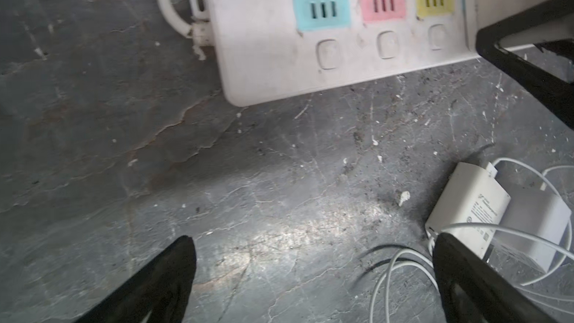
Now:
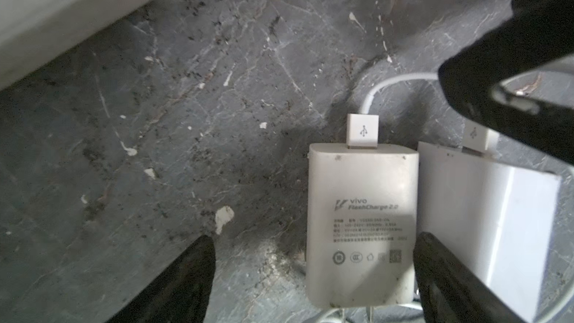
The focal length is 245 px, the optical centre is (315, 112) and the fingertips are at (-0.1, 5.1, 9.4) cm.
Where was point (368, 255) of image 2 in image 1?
[478, 228]
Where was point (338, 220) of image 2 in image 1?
[476, 202]
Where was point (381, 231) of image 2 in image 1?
[487, 221]
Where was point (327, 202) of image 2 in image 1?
[476, 193]
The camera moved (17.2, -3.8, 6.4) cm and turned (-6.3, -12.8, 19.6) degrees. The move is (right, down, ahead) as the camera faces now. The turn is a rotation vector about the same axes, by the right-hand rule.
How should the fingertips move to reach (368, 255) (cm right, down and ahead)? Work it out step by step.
Match in image 1: (478, 228)
Lens distortion: small
With the camera's turn undone = (478, 228) rotated by (6.3, 12.8, -19.6) degrees = (597, 137)
Shift in x = 597 - 368 = 229 px
Pixels from centre = 597 - 315 = 282 px
Depth = (focal length * move right - pixels from centre * move ahead) / shift = (245 * 17.2 - 282 * 6.4) / 229 = (4214 - 1804.8) / 229 = 2409.2 / 229 = 10.5 cm
Right of the camera: about 2.3 cm
Down from the camera: about 5.7 cm
From the fingertips = (right, down, depth) - fingertips = (2.3, 5.7, 10.5) - (-0.1, 5.1, 9.4) = (2.4, 0.6, 1.1) cm
Between the fingers? maybe
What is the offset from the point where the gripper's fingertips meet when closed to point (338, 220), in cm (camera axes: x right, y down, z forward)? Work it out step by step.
Match in image 1: (476, 202)
Lens distortion: small
With the camera's turn undone = (476, 202) rotated by (6.3, 12.8, -19.6) degrees = (586, 109)
Shift in x = 586 - 338 = 248 px
Pixels from centre = 586 - 315 = 271 px
Depth = (focal length * move right - pixels from centre * move ahead) / shift = (245 * 17.2 - 271 * 6.4) / 248 = (4214 - 1734.4) / 248 = 2479.6 / 248 = 10.0 cm
Right of the camera: about 0.9 cm
Down from the camera: about 4.1 cm
From the fingertips = (right, down, depth) - fingertips = (0.9, 4.1, 10.0) - (-0.1, 5.1, 9.4) = (1.0, -1.0, 0.6) cm
Between the fingers? maybe
